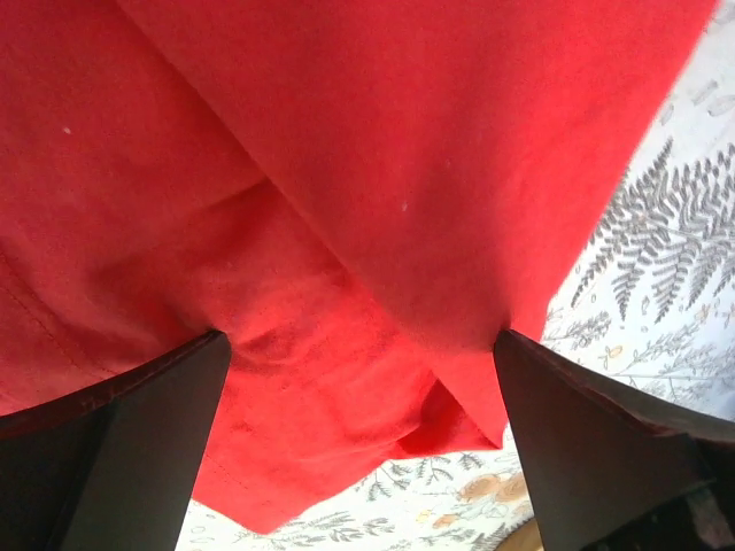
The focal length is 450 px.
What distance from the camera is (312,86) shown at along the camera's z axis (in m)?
0.097

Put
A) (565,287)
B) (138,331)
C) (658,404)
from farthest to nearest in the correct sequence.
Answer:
(565,287) > (138,331) > (658,404)

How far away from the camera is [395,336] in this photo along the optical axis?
155 millimetres

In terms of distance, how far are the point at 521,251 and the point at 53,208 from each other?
0.129 meters

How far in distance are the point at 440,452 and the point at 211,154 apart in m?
0.148

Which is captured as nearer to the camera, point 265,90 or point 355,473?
point 265,90

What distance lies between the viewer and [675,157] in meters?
0.171

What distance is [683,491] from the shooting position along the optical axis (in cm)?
6.1

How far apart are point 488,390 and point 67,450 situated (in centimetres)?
13.1

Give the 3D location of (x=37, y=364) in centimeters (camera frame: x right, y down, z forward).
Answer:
(-9.5, 2.3, 12.5)

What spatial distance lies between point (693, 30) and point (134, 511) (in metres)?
0.184

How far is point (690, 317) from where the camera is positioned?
9.77 inches

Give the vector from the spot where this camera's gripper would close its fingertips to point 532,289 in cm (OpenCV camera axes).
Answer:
(6.0, -1.6, 0.5)

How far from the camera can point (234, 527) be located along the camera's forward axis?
0.732ft

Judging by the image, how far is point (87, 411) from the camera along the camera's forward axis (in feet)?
0.261

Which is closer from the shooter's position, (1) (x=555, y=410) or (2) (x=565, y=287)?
(1) (x=555, y=410)

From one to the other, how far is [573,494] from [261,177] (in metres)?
0.103

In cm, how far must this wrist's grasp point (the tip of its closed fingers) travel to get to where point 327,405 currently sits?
3.5

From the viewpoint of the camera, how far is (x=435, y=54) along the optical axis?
100 millimetres

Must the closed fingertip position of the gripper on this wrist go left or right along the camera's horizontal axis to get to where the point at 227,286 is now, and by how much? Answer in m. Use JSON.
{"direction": "left", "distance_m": 0.037}

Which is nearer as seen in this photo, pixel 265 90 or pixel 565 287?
pixel 265 90

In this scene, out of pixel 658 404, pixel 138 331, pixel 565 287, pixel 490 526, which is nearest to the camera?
pixel 658 404

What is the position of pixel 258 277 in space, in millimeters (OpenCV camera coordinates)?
(-32, -1, 127)

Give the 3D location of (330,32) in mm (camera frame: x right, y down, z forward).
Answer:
(-8, -52, 92)

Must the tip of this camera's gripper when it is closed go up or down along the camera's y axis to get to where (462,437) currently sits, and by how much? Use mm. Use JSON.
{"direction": "down", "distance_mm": 44}

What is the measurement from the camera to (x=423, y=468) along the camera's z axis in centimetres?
25.0

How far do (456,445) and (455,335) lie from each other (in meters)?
0.062
